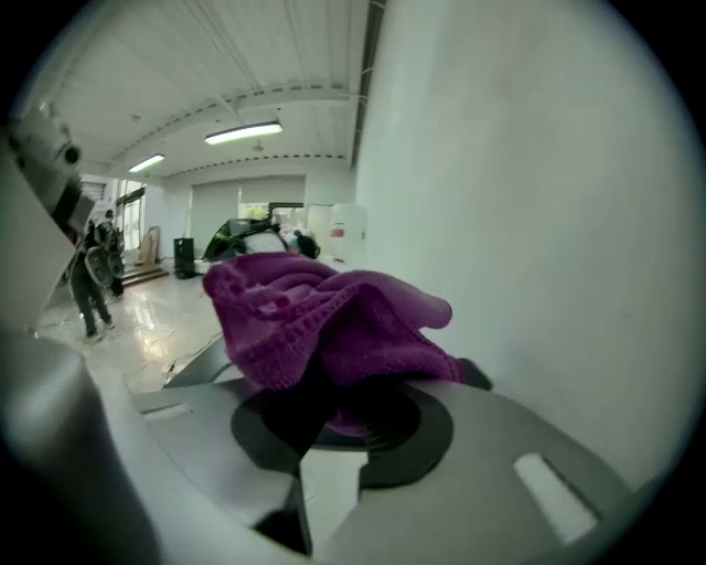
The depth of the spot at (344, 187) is 12 feet.
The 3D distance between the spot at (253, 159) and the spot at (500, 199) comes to 16 feet.
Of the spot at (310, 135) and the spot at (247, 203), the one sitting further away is the spot at (247, 203).
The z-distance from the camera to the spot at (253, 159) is 11 feet.
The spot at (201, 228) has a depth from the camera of 12 feet.
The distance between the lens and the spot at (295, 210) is 13 feet.
